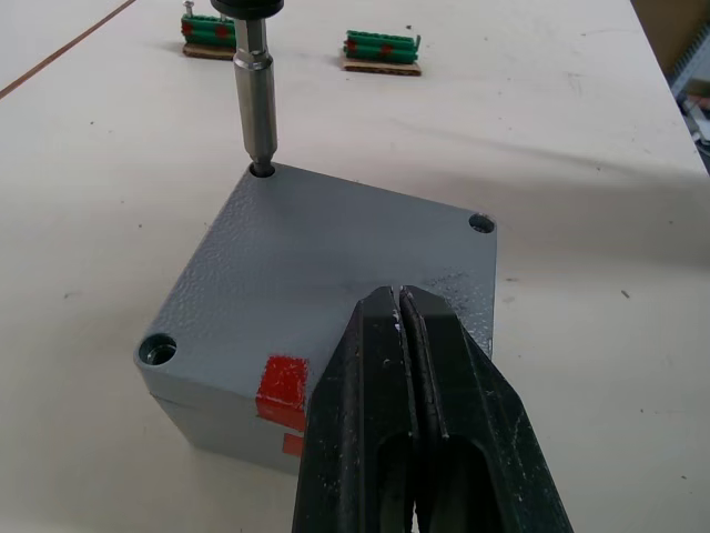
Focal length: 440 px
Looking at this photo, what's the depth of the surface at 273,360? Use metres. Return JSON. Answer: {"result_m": 0.095}
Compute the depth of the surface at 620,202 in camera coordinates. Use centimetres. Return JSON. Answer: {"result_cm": 22.9}
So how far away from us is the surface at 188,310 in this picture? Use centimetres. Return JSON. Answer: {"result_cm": 10.0}
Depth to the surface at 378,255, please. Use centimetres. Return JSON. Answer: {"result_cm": 11.5}
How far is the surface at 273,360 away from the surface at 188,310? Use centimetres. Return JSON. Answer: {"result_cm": 2.4}
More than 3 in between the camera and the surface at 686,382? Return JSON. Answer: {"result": true}
